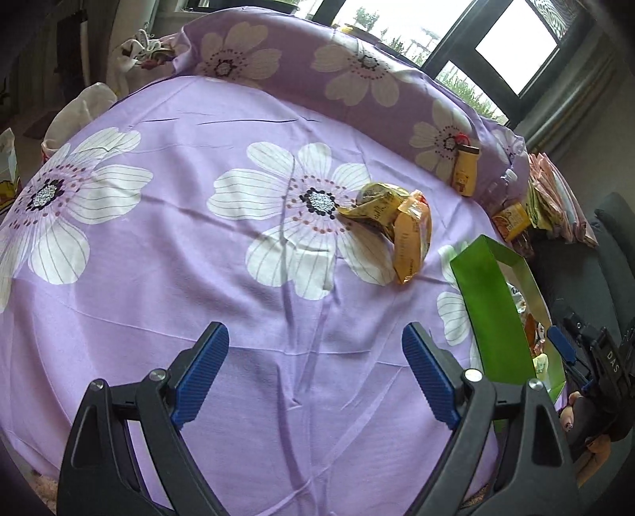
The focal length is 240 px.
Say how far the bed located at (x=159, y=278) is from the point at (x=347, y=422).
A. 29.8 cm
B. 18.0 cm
B

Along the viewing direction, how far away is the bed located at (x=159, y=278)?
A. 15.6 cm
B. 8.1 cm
A

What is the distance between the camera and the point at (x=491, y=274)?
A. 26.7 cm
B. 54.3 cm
A

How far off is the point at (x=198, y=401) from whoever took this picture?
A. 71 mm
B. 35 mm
A

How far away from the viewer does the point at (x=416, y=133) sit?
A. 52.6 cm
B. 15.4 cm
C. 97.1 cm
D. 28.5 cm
A

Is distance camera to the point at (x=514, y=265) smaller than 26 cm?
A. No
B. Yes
A

